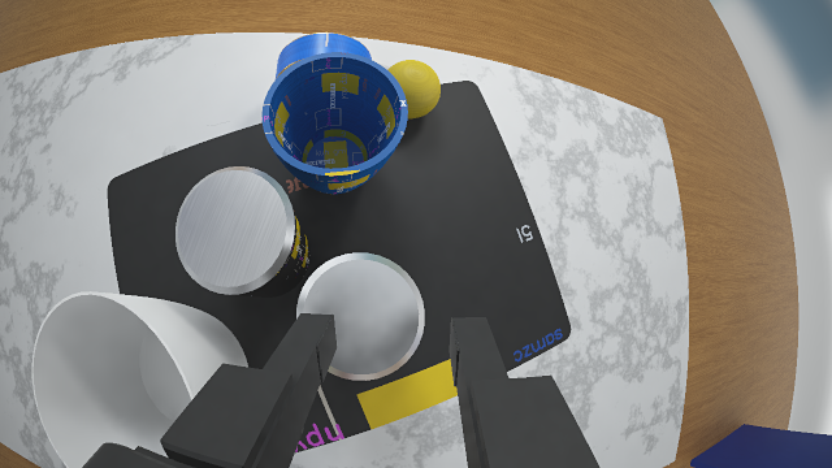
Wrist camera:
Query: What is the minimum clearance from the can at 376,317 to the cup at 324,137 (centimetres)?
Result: 5.1 cm
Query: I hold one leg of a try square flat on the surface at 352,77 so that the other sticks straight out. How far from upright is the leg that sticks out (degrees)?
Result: 83°
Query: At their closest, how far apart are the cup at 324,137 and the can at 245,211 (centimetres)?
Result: 1.5 cm
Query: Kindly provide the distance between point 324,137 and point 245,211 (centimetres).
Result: 14.9 cm
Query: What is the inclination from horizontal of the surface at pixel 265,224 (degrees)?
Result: 0°
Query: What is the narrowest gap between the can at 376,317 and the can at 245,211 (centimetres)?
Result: 1.7 cm
